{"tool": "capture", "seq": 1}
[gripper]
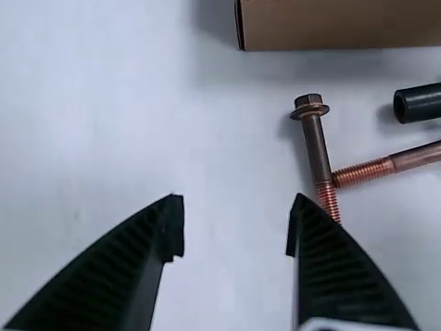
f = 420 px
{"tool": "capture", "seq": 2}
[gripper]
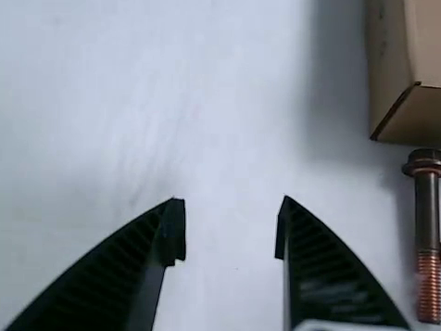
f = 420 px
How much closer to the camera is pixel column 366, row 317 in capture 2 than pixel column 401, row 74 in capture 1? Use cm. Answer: 15.7 cm
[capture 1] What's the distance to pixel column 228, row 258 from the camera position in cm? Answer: 22.1 cm
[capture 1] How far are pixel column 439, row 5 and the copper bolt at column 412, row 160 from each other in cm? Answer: 7.8 cm
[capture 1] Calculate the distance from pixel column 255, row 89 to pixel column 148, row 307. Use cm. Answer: 16.9 cm
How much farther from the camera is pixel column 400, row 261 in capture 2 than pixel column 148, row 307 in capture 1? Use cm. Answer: 9.1 cm
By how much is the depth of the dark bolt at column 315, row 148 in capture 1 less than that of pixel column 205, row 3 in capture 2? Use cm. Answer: 4.2 cm
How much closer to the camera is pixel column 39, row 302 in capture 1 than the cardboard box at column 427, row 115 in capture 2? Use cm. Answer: 10.7 cm
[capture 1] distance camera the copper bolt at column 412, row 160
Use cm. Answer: 21.7 cm
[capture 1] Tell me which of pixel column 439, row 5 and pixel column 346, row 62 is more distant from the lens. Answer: pixel column 346, row 62
